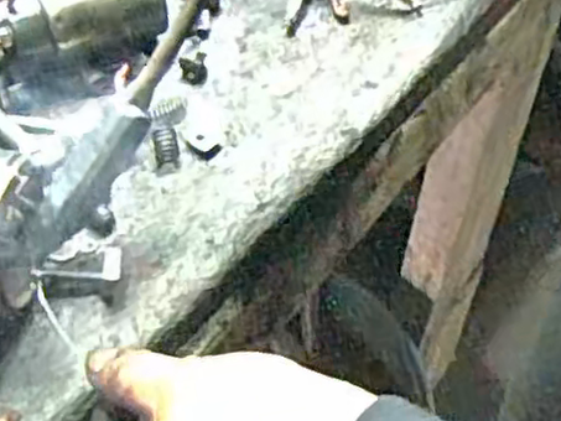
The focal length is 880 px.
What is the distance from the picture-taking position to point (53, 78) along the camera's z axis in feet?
1.61

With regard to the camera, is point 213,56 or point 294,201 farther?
point 213,56

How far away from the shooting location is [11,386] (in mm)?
403

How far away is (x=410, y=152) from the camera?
56.3 cm

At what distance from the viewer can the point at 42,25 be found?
0.48m

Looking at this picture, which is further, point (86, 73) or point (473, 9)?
point (473, 9)

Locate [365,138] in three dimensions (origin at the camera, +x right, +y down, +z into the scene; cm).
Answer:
(4.9, -4.3, 51.3)

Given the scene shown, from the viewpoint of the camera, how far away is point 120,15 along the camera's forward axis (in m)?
0.50

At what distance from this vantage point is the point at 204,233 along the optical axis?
45.6 centimetres

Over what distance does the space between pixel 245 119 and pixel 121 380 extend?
0.642ft

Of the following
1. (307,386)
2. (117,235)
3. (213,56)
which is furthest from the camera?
(213,56)

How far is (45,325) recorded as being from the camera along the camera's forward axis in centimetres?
42.2

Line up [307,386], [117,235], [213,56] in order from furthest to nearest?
[213,56]
[117,235]
[307,386]

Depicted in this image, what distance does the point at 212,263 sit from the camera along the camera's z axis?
449 millimetres

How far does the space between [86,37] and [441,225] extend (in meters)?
0.45

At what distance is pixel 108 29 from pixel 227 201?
125mm

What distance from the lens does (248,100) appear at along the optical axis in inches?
20.37

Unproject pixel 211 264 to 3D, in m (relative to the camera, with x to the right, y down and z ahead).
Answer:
(-0.036, 0.027, 0.449)

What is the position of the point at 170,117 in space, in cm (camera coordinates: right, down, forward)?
(-6.4, -5.4, 50.0)

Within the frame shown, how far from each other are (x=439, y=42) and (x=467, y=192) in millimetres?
308

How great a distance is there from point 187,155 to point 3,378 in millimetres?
156

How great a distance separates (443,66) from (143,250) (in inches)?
9.07
